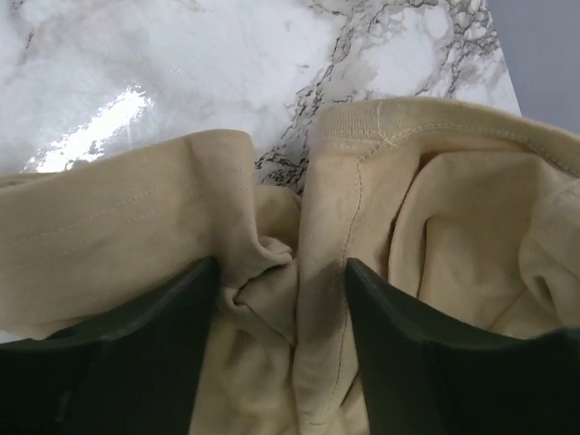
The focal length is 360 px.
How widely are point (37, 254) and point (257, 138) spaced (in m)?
0.102

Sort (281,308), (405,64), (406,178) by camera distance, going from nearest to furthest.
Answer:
(281,308) < (406,178) < (405,64)

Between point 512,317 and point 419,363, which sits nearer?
point 419,363

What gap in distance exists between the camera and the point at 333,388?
0.477ft

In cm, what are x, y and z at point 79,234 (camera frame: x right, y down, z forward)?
(-6.5, 0.4, 10.7)

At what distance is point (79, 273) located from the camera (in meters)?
0.109

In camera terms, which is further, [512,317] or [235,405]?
[512,317]

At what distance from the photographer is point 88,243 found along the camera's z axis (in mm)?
109

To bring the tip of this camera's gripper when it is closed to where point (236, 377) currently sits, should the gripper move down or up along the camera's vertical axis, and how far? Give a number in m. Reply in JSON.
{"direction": "down", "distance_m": 0.045}

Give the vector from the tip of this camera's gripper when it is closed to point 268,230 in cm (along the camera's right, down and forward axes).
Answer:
(-0.4, -1.5, 0.0)

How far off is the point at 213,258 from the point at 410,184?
0.096m

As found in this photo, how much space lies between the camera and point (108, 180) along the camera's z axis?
0.109 meters

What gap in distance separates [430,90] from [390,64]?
0.048 m

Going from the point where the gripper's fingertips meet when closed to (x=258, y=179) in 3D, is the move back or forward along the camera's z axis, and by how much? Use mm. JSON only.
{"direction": "forward", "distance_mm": 23}

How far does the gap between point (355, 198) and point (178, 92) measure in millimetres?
86

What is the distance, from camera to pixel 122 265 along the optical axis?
0.116 metres

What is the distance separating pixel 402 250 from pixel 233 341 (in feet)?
0.290

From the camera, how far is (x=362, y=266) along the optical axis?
0.430ft

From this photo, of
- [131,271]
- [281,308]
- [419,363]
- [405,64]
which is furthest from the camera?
[405,64]

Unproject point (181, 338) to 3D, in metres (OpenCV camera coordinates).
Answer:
(-0.032, 0.034, 0.103)

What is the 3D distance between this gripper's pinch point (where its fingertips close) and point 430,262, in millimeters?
81

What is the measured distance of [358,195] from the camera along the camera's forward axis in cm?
14.8

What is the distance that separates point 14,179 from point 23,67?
0.038 m

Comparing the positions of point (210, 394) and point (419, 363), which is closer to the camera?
point (419, 363)

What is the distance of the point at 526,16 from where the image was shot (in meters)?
0.343

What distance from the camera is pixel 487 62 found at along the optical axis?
1.020 feet

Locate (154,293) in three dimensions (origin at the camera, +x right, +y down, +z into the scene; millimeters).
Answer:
(-40, 21, 104)
